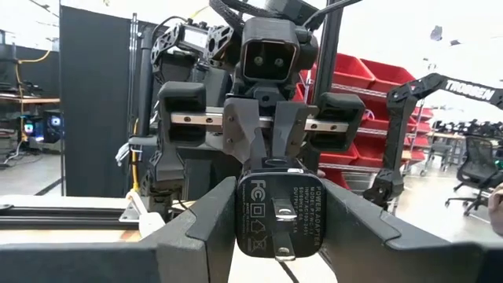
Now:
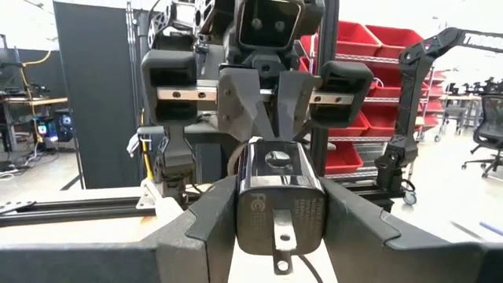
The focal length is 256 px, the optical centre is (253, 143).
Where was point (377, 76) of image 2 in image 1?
[369, 108]
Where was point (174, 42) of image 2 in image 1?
[176, 60]
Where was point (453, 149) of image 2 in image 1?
[438, 185]
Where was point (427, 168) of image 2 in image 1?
[412, 202]
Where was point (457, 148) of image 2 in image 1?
[441, 184]
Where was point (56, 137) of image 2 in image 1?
[41, 138]
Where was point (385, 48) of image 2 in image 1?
[378, 82]
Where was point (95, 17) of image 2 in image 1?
[100, 24]
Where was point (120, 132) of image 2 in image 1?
[110, 139]
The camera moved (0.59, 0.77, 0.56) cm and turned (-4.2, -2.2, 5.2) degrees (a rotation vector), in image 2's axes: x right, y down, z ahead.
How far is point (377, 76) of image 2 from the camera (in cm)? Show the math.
Same point in image 1: (369, 108)
Lens distortion: small
With the camera's turn undone = (369, 108) rotated by (4.2, 2.2, -5.2) degrees = (378, 77)
Disparity in x = 378 - 377 = 1 px, too small to triangulate
Depth ~ 230.5 cm
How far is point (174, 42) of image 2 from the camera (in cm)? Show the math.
Same point in image 1: (176, 60)
Lens distortion: small
With the camera's turn undone = (176, 60) rotated by (4.2, 2.2, -5.2) degrees = (177, 47)
Disparity in y = 47 - 42 = 5 px, too small to triangulate
Depth ~ 52.0 cm
